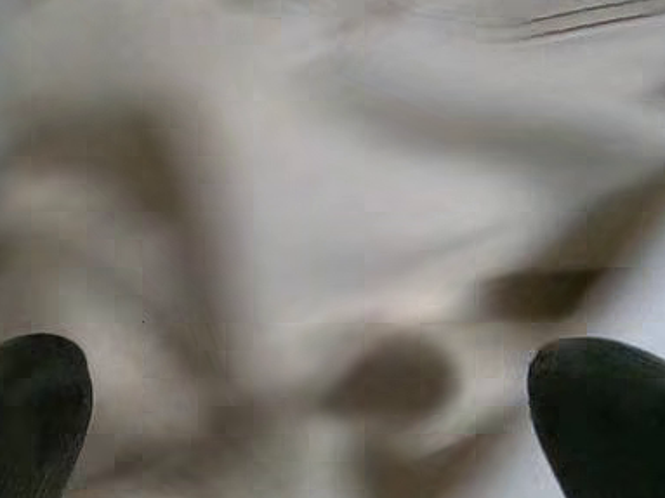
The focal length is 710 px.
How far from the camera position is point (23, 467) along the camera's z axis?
0.242ft

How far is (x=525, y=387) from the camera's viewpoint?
0.107 metres

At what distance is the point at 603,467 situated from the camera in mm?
83

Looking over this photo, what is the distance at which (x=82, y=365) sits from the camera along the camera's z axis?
0.097 metres

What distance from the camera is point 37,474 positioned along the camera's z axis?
0.077 meters

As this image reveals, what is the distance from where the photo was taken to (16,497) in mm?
71
